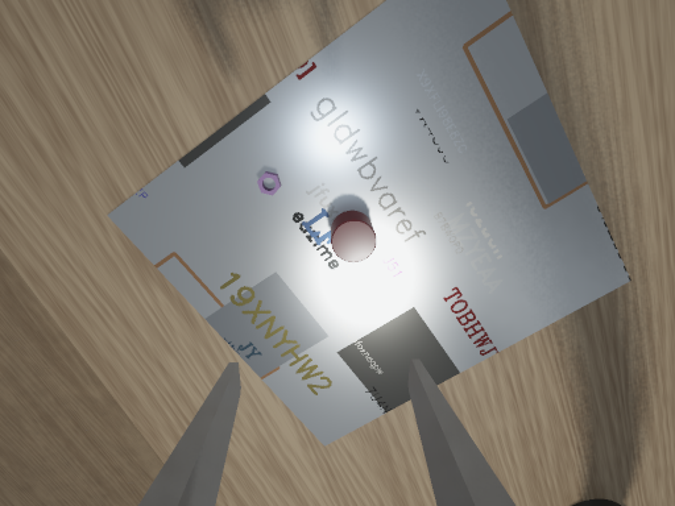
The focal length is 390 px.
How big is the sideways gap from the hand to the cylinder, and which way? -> right 0.022 m
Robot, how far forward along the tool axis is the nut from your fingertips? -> ~0.194 m
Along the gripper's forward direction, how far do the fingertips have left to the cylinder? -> ~0.171 m
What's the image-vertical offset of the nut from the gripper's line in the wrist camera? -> up 0.025 m
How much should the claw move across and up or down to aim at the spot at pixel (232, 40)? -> left 0.063 m, up 0.130 m
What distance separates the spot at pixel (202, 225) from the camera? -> ~0.327 m
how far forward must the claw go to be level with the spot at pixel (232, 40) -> ~0.202 m
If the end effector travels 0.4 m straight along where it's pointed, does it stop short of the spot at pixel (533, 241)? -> no
